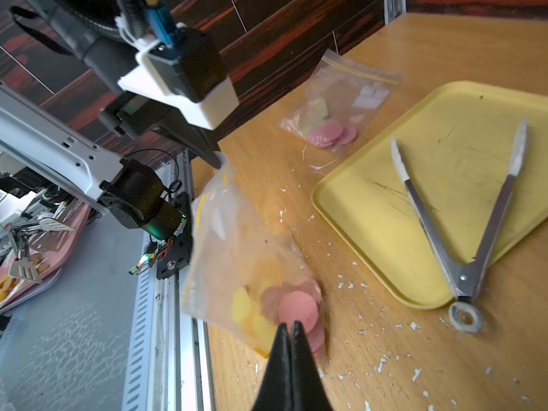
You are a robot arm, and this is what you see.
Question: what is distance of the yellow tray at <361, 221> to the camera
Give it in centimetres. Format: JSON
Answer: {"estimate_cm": 30.6}

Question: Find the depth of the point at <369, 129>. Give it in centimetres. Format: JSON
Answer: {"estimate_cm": 40.6}

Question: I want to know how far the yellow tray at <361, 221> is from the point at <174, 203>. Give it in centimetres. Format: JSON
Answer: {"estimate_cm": 39.7}

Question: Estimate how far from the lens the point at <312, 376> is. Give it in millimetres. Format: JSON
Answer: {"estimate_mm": 67}

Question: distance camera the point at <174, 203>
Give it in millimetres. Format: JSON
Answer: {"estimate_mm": 517}

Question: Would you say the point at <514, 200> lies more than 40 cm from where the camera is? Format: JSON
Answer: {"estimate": false}

